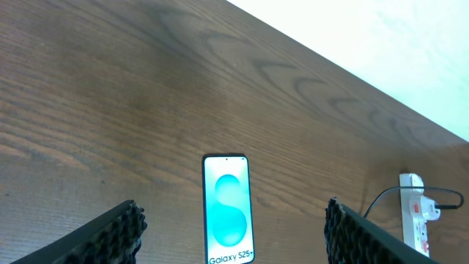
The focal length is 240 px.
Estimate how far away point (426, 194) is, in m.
0.628
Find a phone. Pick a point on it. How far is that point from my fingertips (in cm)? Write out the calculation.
Where the fingertips would meet: at (234, 216), depth ≈ 9.5 cm
Phone: at (225, 167), depth ≈ 35.9 cm
Ahead = object depth − fingertip depth = 35.9 − 9.5 = 26.4 cm
Right of the fingertips ≈ -1.6 cm
Down from the fingertips ≈ 1.9 cm
Distance = √(ahead² + right² + down²) = √(26.4² + (-1.6)² + 1.9²) = 26.5 cm
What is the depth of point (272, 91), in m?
0.449
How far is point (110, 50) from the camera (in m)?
0.325
